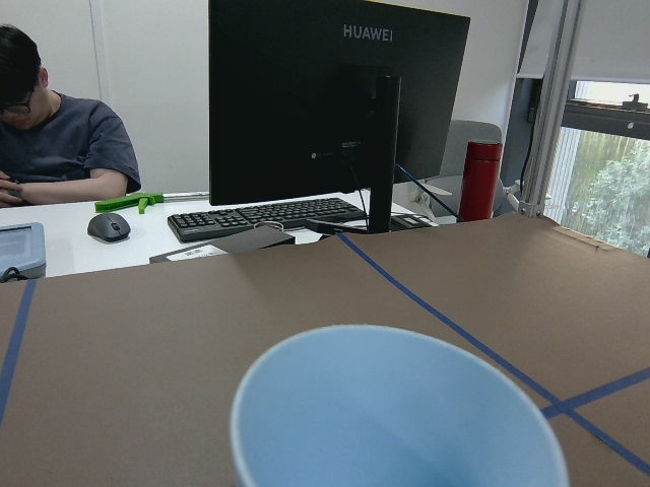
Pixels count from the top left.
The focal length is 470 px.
The camera's distance to the surface at (x=81, y=166) comes out to 1.35 m.
The surface at (x=624, y=57) sits 1.96 m from the camera.
Comparing how far the surface at (x=62, y=22) and the surface at (x=53, y=194) are from the camera, the nearer is the surface at (x=53, y=194).
Relative to the camera, the surface at (x=98, y=93) sits at a depth of 2.15 m.
The z-distance from the camera to the surface at (x=565, y=94) is 0.76 m.
